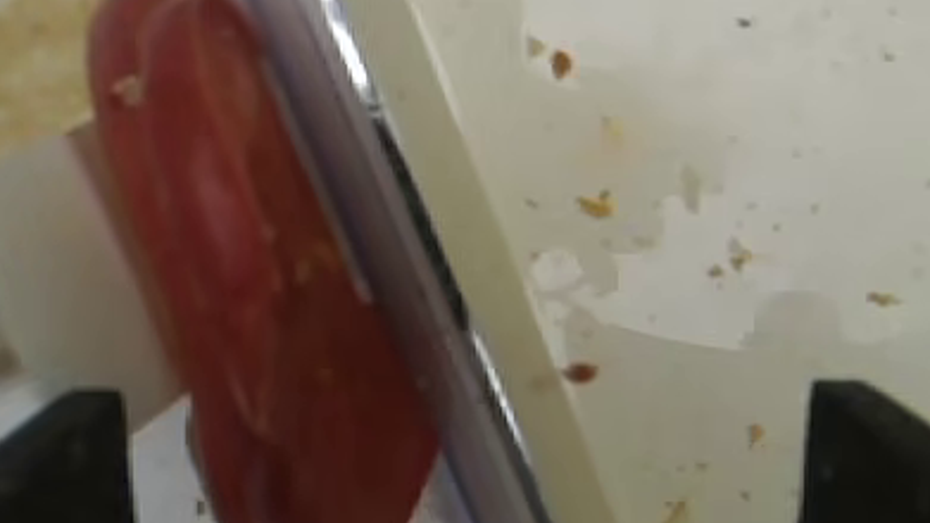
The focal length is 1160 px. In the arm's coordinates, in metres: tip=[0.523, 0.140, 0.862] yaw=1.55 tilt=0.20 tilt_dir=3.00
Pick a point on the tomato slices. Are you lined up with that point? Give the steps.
Tomato slices: at (262, 307)
Going straight down, the gripper lands at: (450, 294)
Gap right in the picture ≈ -0.024 m
Gap up in the picture ≈ 0.009 m
Picture right, in the arm's axes = (cos(yaw), sin(yaw)) = (cos(1.55), sin(1.55)) = (0.021, 1.000)
Picture up, in the arm's axes = (-sin(yaw), cos(yaw)) = (-1.000, 0.021)
Move = gap right × picture right + gap up × picture up = -0.024 × (0.021, 1.000) + 0.009 × (-1.000, 0.021) = (-0.010, -0.024) m
Goal = tip + move = (0.523, 0.140) + (-0.010, -0.024) = (0.513, 0.116) m
Length of the move = √((-0.010)² + (-0.024)²) = 0.026 m
Lined up (within 0.02 m)? 0.026 ≥ 0.02, so no
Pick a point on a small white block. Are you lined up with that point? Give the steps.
Small white block: at (60, 276)
Going straight down, the gripper lands at: (450, 294)
Gap right in the picture ≈ -0.049 m
Gap up in the picture ≈ 0.013 m
Picture right, in the arm's axes = (cos(yaw), sin(yaw)) = (cos(1.55), sin(1.55)) = (0.021, 1.000)
Picture up, in the arm's axes = (-sin(yaw), cos(yaw)) = (-1.000, 0.021)
Move = gap right × picture right + gap up × picture up = -0.049 × (0.021, 1.000) + 0.013 × (-1.000, 0.021) = (-0.014, -0.049) m
Goal = tip + move = (0.523, 0.140) + (-0.014, -0.049) = (0.509, 0.091) m
Length of the move = √((-0.014)² + (-0.049)²) = 0.051 m
Lined up (within 0.02 m)? 0.051 ≥ 0.02, so no
